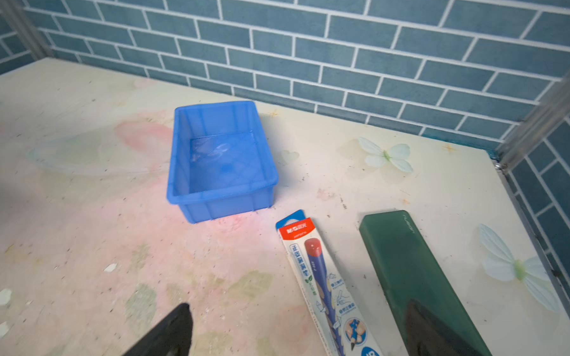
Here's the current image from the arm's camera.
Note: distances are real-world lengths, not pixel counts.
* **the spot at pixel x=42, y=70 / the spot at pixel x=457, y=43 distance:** 0.924 m
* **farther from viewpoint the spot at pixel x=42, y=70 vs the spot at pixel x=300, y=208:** The spot at pixel x=42, y=70
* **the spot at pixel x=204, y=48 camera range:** 0.512 m
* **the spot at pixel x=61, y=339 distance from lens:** 0.210 m
